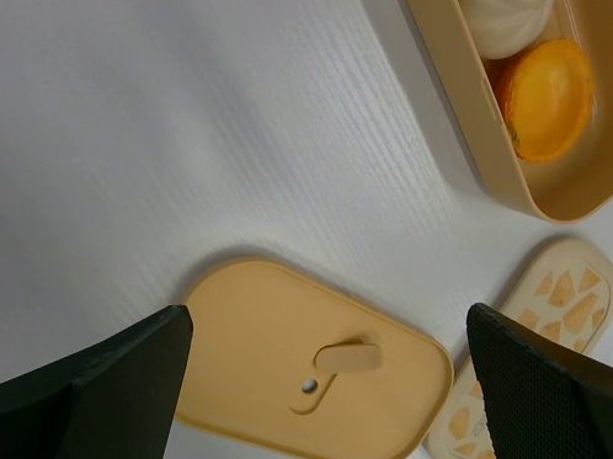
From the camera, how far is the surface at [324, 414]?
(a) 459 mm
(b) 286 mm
(b)
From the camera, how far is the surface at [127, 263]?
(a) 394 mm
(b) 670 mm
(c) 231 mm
(c)
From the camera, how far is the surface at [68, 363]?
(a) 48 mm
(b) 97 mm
(b)
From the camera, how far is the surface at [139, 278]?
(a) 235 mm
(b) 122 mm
(a)
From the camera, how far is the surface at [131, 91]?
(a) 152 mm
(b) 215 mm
(b)
